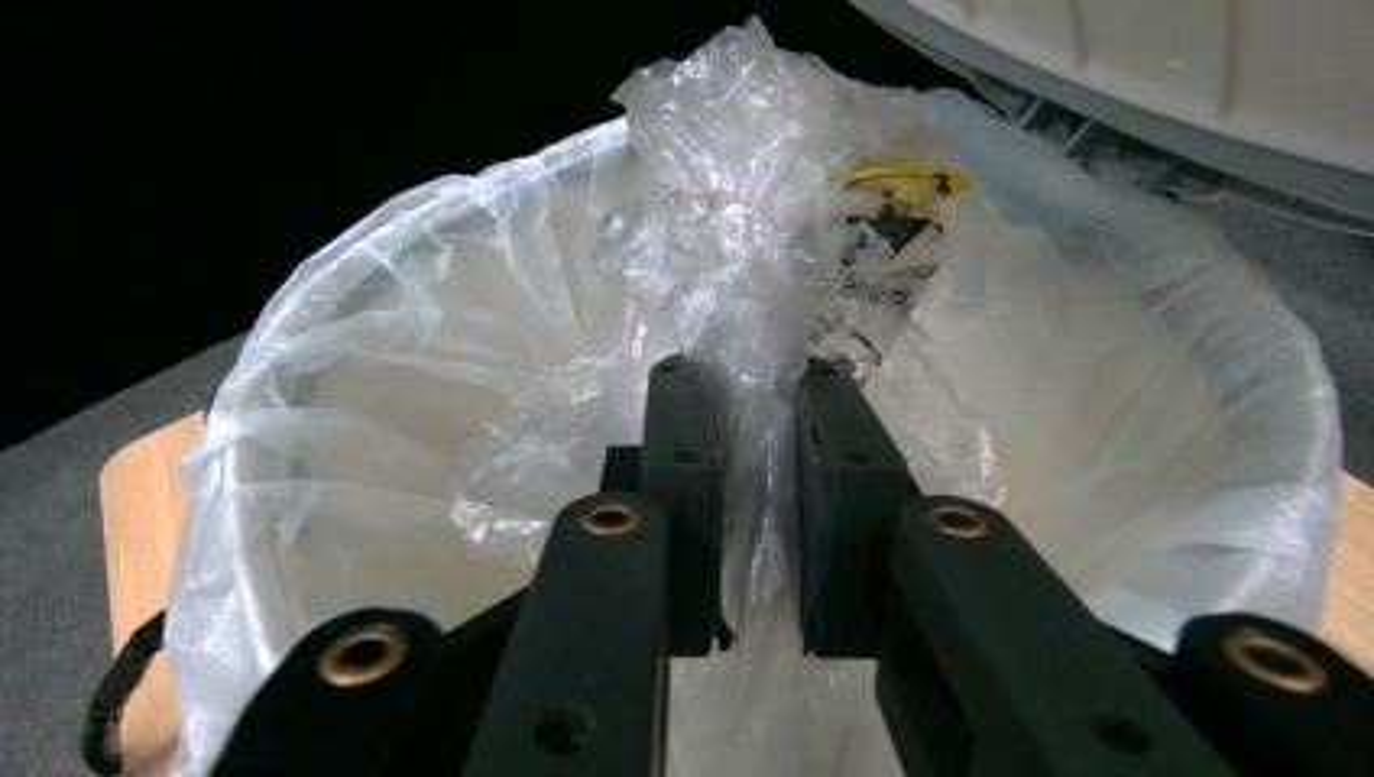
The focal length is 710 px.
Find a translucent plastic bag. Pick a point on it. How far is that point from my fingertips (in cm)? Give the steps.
Where the fingertips would meet: at (741, 429), depth ≈ 11.2 cm
Translucent plastic bag: at (1100, 390), depth ≈ 17.7 cm
Forward = object depth - fingertip depth = 17.7 - 11.2 = 6.5 cm
Right of the fingertips ≈ 9.6 cm
Down from the fingertips ≈ -0.6 cm
Distance = sqrt(forward^2 + right^2 + down^2) = sqrt(6.5^2 + 9.6^2 + (-0.6)^2) = 11.6 cm
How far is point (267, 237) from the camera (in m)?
1.176
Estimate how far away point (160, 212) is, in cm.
108.9
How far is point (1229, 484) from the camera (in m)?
0.122
